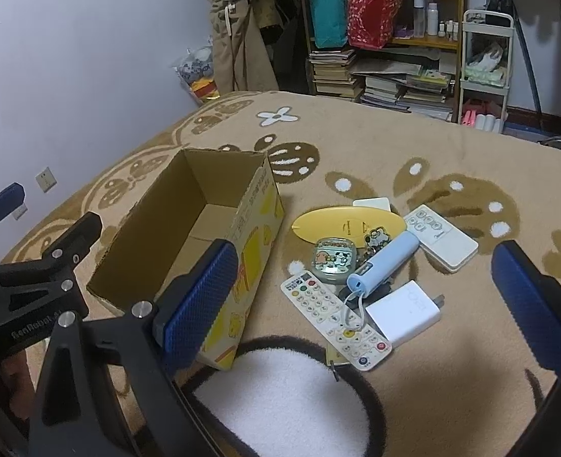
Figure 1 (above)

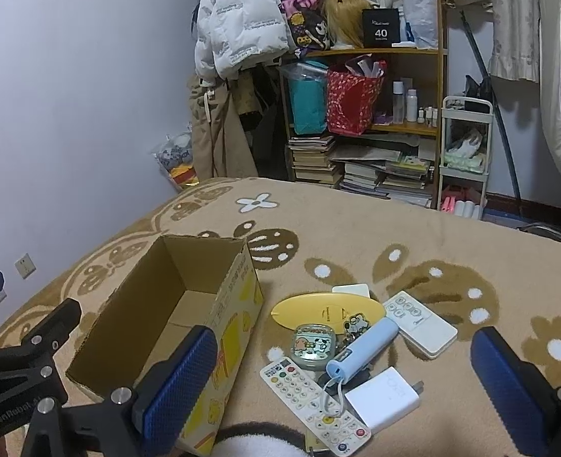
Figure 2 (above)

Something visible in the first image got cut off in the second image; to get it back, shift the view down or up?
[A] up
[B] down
B

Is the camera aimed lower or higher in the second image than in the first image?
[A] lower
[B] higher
B

